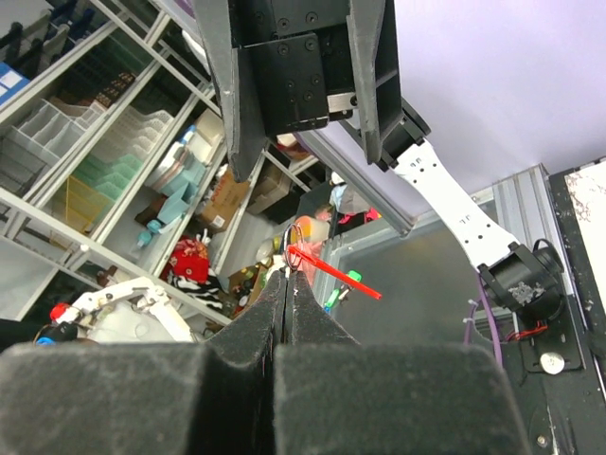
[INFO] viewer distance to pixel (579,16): 0.51m
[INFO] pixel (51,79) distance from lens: 1.85m
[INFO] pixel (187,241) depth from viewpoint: 2.06m
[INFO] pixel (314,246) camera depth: 2.19m
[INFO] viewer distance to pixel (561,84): 0.58m
